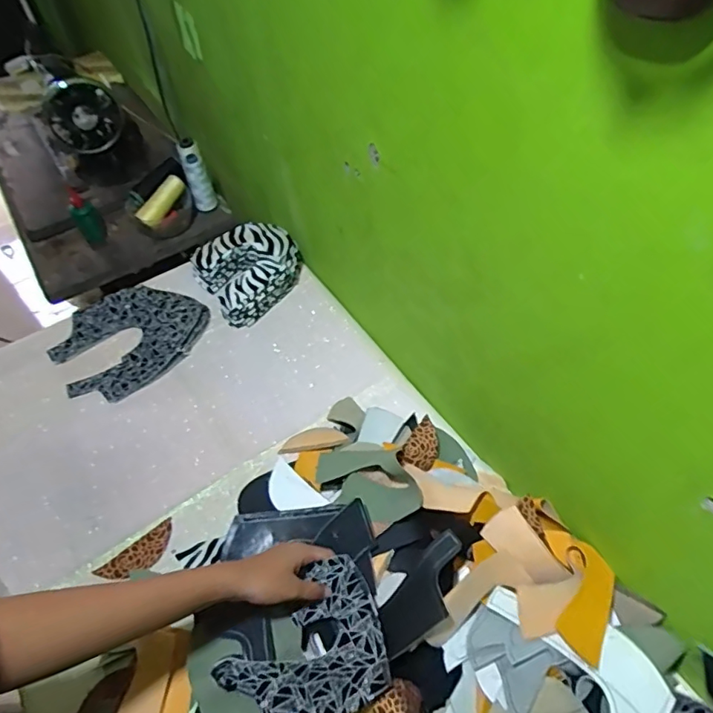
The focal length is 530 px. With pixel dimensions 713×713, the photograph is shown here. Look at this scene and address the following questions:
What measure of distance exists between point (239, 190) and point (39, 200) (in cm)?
39.5

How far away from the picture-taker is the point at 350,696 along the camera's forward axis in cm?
50.9

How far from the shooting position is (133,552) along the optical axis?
663 mm

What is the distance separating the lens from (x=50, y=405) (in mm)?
795

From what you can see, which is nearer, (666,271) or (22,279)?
(666,271)

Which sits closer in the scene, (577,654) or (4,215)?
(577,654)

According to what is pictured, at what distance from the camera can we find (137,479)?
72.4 centimetres

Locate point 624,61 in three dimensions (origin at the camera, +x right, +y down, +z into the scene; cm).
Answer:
(15.0, -16.5, 29.7)

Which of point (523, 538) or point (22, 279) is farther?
point (22, 279)

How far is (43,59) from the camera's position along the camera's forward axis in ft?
3.489

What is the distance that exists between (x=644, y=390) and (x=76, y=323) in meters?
0.814

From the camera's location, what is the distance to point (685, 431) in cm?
40.6

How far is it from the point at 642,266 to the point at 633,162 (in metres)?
0.068

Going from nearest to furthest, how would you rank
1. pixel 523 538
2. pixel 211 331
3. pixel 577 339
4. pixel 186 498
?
pixel 577 339 < pixel 523 538 < pixel 186 498 < pixel 211 331

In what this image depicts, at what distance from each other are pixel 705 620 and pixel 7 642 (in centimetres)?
59.2

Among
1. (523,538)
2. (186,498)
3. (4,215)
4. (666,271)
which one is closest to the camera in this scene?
(666,271)

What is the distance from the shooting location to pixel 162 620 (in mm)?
458

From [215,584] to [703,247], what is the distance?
0.472 metres

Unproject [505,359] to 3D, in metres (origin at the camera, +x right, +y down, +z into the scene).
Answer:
(0.163, 0.003, 0.581)

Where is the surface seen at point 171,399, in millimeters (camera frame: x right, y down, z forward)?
(-277, 65, 795)

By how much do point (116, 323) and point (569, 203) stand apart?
732 millimetres

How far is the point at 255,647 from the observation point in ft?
1.864

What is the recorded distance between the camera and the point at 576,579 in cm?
54.2
